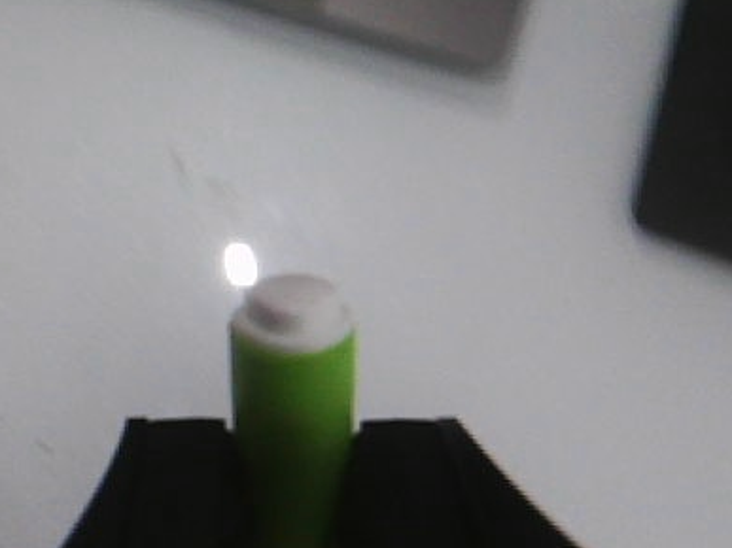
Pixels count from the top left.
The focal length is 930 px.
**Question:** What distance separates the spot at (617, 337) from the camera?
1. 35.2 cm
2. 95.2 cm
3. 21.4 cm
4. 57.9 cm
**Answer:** 1. 35.2 cm

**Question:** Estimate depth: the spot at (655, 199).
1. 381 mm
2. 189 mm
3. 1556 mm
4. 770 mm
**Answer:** 1. 381 mm

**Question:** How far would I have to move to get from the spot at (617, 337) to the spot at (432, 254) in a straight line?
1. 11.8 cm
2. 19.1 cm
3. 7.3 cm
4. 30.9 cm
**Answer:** 3. 7.3 cm

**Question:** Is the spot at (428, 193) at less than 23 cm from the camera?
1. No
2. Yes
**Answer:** 1. No

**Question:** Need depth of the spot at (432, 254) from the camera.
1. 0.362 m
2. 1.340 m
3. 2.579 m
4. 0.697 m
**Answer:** 1. 0.362 m

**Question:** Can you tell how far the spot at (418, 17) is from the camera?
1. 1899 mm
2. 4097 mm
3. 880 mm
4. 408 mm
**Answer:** 4. 408 mm

